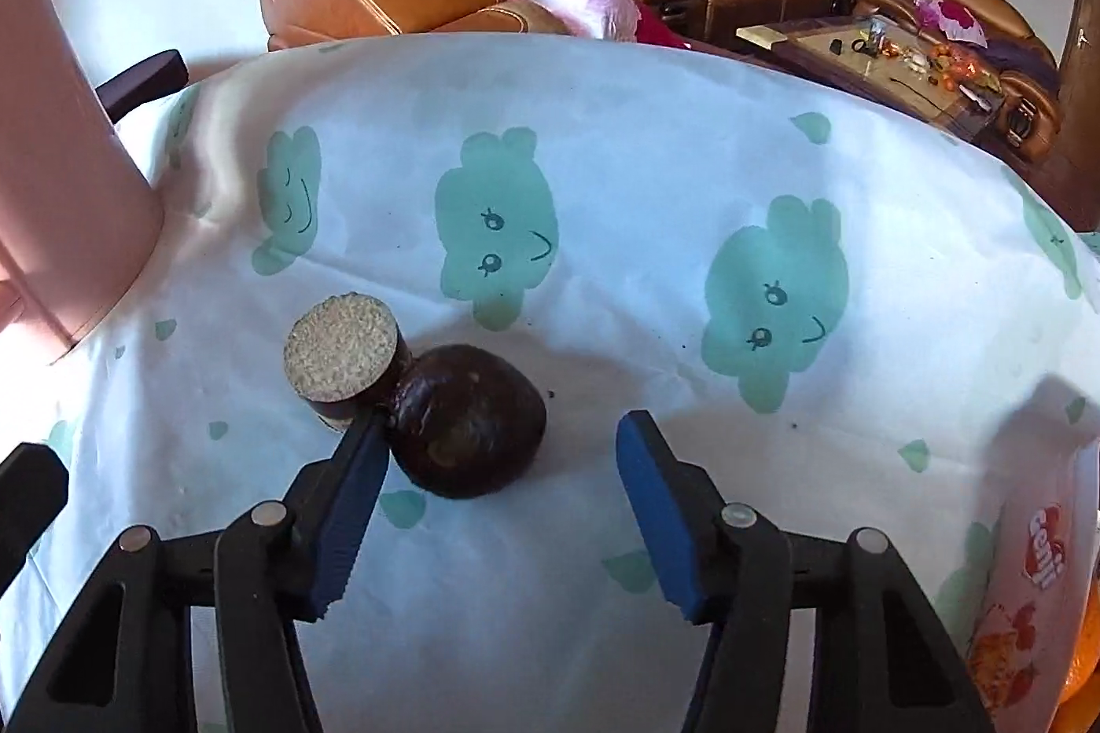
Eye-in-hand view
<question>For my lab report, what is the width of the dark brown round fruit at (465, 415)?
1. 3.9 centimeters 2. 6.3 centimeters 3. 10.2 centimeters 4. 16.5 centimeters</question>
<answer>1</answer>
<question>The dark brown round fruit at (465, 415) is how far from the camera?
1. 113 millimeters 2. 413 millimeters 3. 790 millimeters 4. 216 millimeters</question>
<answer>1</answer>
